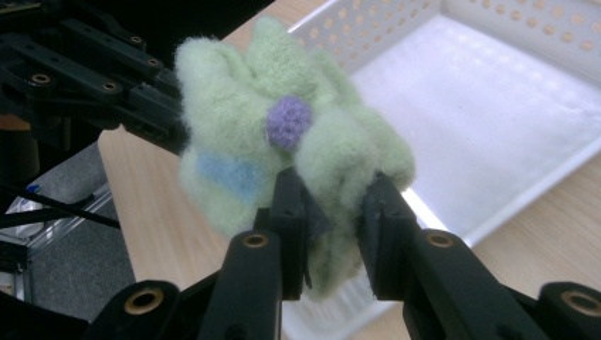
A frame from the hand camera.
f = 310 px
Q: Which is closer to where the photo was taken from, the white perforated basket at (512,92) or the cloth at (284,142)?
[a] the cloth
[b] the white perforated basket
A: a
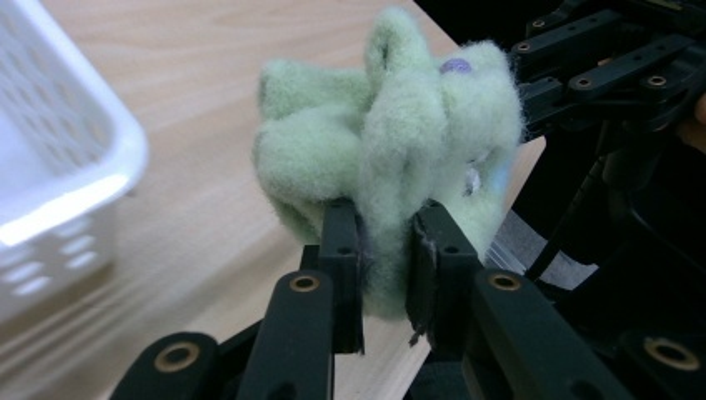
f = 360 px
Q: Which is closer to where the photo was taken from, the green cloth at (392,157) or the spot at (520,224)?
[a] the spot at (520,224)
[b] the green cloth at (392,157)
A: b
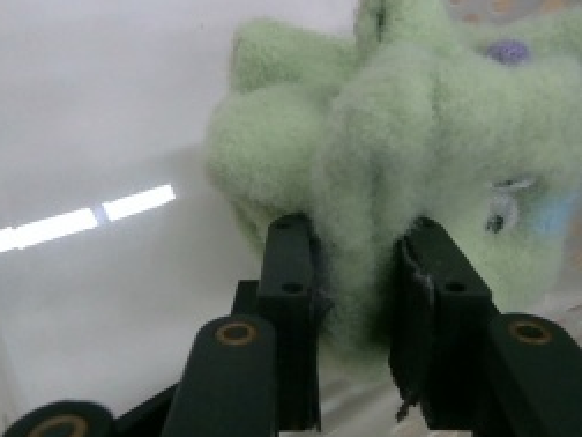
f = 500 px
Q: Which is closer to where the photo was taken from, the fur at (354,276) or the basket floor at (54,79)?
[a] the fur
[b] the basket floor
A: a
